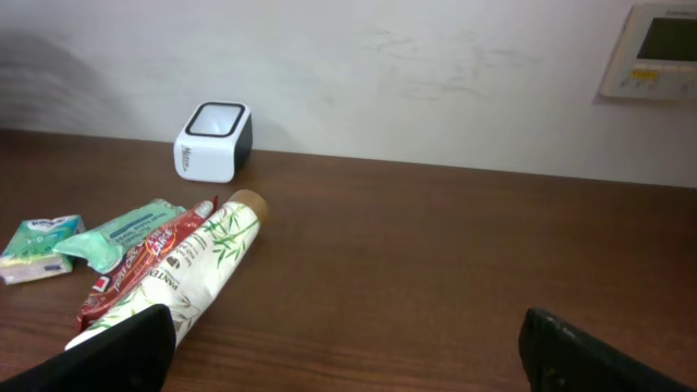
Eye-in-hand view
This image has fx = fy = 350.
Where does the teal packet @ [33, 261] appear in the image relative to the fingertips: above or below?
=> In the image, the teal packet @ [33, 261] is above the fingertips.
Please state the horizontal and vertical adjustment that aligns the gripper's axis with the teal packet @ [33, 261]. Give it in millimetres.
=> Move 287 millimetres left and 117 millimetres down.
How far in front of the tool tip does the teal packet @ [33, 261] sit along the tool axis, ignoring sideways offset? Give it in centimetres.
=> Approximately 19.1 centimetres.
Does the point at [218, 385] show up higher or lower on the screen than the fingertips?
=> The point at [218, 385] is lower in the photo.
